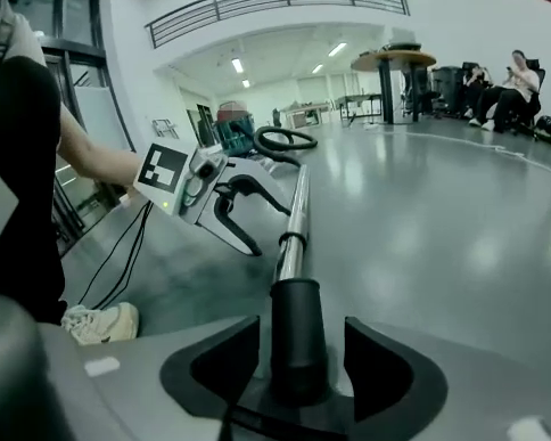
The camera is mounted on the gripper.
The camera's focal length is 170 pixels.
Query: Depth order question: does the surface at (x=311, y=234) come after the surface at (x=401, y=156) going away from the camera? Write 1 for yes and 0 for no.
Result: 0
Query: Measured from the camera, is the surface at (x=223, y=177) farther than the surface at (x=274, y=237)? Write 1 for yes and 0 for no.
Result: 0
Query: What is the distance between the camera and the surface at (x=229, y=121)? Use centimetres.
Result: 104.4
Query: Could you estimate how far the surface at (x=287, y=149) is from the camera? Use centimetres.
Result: 96.6
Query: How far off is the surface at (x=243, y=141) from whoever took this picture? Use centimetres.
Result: 111.6
